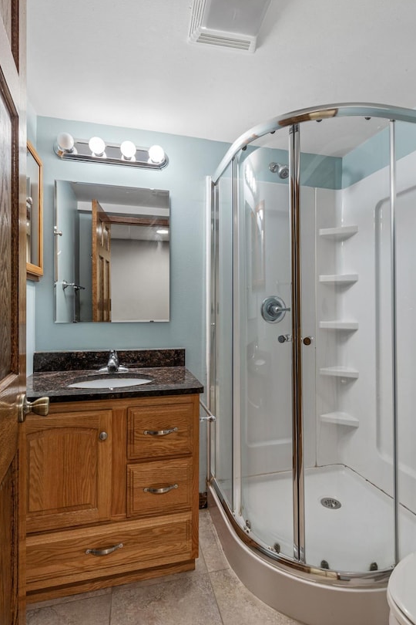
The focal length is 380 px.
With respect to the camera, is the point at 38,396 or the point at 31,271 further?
the point at 31,271

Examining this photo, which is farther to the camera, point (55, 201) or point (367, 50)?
point (55, 201)

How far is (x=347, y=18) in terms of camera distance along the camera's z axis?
138 centimetres

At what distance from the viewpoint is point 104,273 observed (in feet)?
7.44

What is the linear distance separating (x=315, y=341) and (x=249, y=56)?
1309 millimetres

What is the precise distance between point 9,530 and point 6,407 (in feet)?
0.87

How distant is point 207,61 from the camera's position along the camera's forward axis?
1643 mm

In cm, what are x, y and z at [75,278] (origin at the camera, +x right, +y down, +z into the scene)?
(-77, -20, 224)

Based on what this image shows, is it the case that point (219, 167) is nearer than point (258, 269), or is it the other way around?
point (258, 269)

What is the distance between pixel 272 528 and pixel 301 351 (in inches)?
31.3

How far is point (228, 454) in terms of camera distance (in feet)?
6.98

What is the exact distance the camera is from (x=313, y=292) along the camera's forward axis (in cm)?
171

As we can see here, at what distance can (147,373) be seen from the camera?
217 centimetres

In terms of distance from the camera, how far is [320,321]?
69.3 inches

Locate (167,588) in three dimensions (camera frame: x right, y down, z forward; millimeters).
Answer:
(-175, 1206, 1748)

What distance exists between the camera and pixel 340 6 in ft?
4.32

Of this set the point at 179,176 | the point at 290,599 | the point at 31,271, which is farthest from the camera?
the point at 179,176

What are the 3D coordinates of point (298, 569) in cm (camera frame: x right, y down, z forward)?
(36, 101, 154)

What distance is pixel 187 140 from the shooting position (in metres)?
2.39

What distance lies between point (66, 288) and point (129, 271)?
0.37 m

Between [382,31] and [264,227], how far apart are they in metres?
0.91

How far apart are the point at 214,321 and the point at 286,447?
2.88 ft

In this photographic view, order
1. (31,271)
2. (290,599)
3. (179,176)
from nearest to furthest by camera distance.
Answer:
(290,599) → (31,271) → (179,176)
